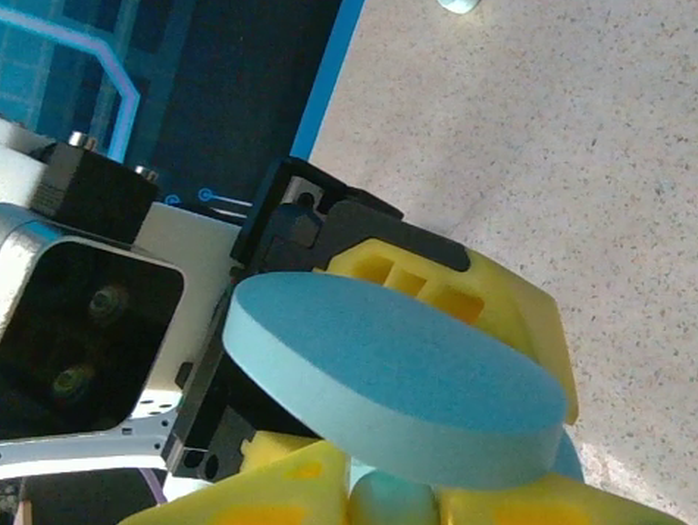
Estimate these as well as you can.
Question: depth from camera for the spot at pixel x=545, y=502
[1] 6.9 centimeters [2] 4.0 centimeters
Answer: [1] 6.9 centimeters

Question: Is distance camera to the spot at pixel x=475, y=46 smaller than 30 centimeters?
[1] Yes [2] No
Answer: [2] No

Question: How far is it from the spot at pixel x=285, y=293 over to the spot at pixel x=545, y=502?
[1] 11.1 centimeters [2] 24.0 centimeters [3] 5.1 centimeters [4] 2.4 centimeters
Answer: [3] 5.1 centimeters

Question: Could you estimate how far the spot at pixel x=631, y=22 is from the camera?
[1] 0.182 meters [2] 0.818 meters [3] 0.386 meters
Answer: [3] 0.386 meters

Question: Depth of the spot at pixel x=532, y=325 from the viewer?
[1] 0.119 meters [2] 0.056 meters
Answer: [1] 0.119 meters

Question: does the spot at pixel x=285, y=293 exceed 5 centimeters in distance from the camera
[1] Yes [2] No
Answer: [1] Yes

